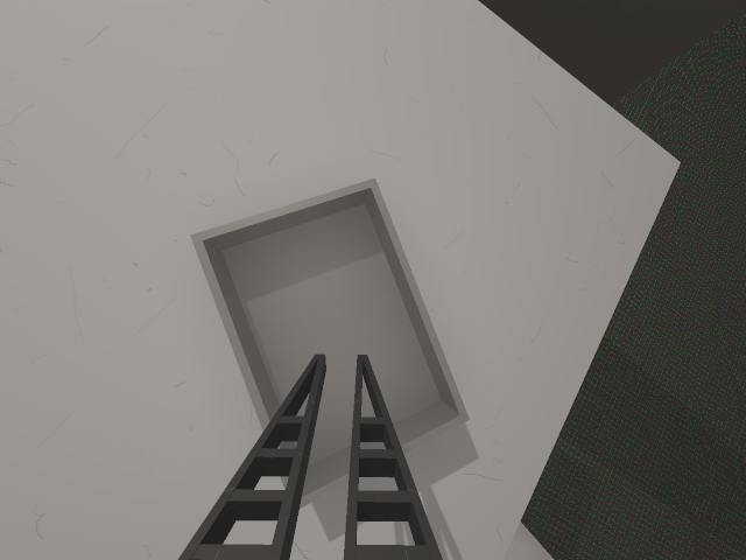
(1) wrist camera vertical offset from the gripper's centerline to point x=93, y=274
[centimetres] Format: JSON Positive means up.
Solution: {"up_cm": 1.0}
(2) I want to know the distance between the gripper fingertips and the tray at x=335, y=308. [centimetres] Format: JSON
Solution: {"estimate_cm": 6.9}
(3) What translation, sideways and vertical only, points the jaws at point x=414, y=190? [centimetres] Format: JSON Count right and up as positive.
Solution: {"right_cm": 4.3, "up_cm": 4.8}
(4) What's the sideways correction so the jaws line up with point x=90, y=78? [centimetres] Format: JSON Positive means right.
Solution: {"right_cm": -15.9}
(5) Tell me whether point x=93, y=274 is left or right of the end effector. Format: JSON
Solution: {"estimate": "left"}
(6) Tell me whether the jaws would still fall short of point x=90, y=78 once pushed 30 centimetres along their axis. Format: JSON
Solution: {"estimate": false}
